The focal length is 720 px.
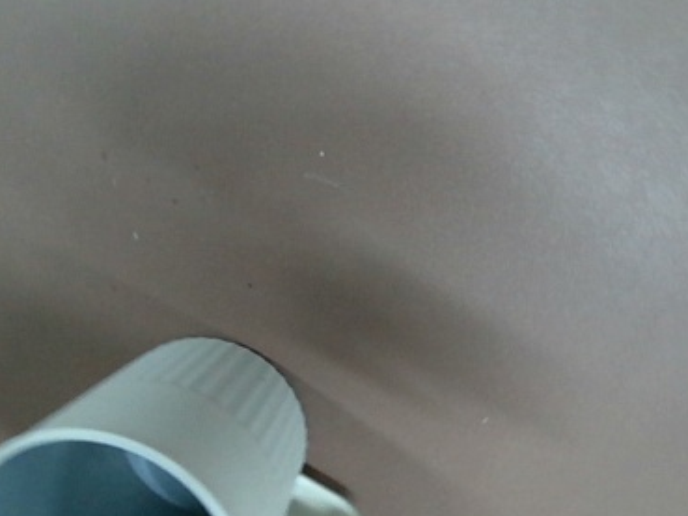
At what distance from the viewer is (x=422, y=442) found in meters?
0.263

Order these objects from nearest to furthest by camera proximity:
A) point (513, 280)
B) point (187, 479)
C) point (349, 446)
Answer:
point (187, 479) < point (513, 280) < point (349, 446)

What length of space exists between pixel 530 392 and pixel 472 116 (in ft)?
0.322

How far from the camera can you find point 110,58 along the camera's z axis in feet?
0.838

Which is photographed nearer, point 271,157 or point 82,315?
point 271,157

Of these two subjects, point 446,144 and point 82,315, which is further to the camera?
point 82,315

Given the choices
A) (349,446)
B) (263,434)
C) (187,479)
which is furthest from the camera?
(349,446)

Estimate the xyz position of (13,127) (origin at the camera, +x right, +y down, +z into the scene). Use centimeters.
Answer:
(-11.7, -4.6, 26.5)

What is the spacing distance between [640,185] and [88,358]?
20.9cm

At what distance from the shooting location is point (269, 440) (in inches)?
8.88

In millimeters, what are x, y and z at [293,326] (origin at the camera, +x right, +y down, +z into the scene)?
(-18, 25, 263)

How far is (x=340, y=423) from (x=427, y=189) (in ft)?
0.303

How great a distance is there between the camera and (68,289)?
27.3 centimetres

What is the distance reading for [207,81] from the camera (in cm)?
25.1

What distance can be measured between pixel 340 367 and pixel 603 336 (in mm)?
94

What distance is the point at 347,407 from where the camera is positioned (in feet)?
0.869

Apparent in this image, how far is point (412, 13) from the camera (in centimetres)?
23.7

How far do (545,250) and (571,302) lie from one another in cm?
2.1

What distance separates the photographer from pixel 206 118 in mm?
254

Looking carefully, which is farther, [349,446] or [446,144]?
[349,446]

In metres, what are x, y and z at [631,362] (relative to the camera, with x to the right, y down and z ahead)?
(0.100, 0.036, 0.245)

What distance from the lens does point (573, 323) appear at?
24.6 cm

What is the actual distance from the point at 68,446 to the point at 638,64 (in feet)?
0.737
